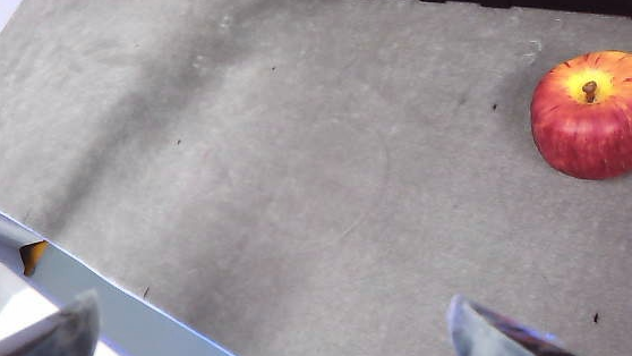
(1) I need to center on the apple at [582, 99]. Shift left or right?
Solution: The apple at [582, 99]? right.
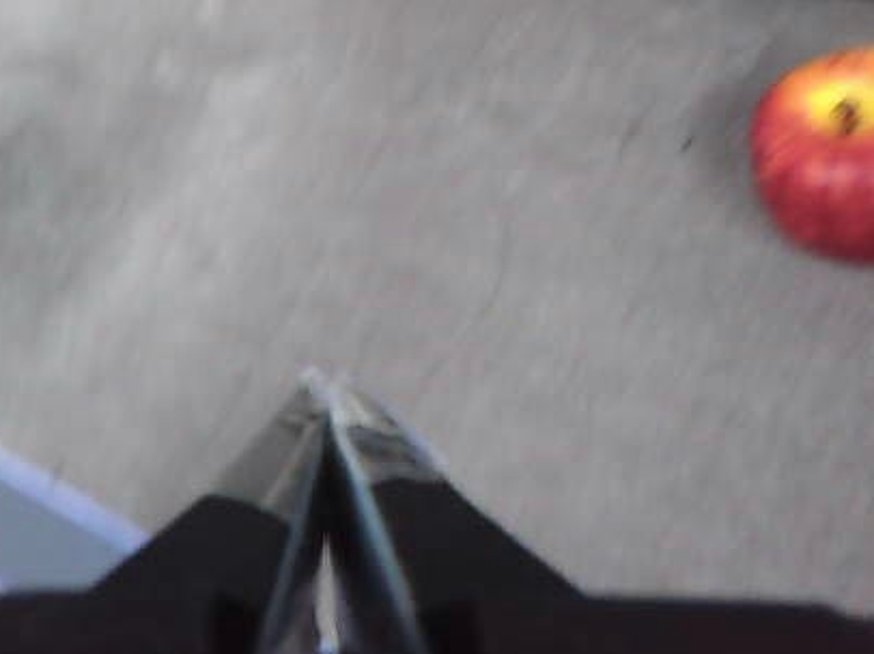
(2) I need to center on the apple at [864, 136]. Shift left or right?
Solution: The apple at [864, 136]? right.
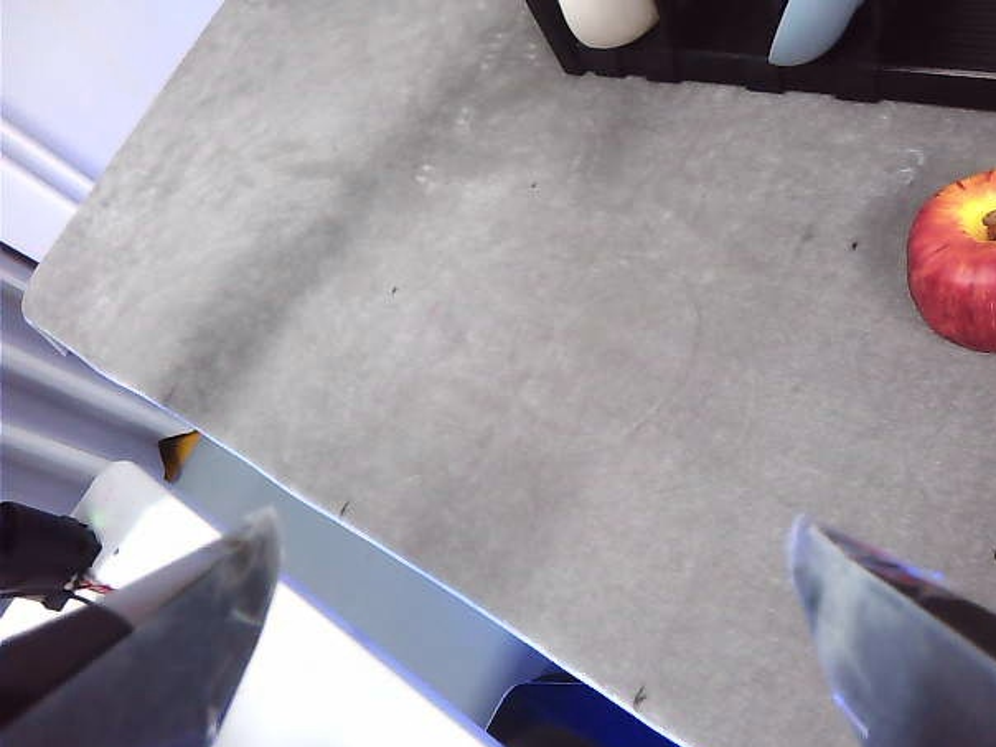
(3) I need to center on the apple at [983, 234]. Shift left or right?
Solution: The apple at [983, 234]? right.
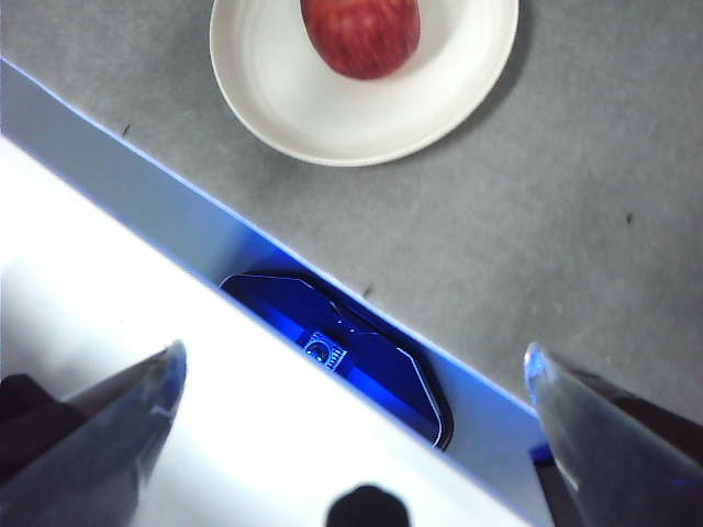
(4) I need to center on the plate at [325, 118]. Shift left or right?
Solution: The plate at [325, 118]? left.
